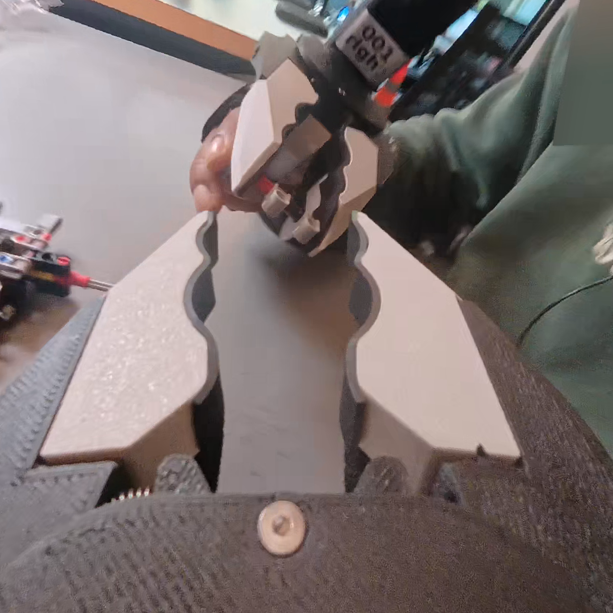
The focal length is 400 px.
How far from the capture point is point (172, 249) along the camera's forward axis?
0.11 m

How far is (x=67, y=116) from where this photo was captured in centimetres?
33.3

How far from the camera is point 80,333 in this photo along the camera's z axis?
0.270 feet

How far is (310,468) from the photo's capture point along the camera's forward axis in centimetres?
21.0

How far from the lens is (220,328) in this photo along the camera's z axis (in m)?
0.24

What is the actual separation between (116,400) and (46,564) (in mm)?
25

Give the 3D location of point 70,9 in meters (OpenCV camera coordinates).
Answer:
(-0.335, -0.421, 0.499)

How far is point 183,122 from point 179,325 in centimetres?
40.2

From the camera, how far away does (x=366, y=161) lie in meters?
0.20

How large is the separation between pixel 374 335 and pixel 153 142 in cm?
35.9

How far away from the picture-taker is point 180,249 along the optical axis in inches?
4.24

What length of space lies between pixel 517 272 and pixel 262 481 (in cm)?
20.2

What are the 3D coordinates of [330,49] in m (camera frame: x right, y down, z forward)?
(0.015, -0.163, 0.236)

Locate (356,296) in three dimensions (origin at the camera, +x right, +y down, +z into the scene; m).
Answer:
(0.013, -0.004, 0.110)

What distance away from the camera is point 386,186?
0.37 metres

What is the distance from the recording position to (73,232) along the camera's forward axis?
246 millimetres

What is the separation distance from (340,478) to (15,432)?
17.3 cm
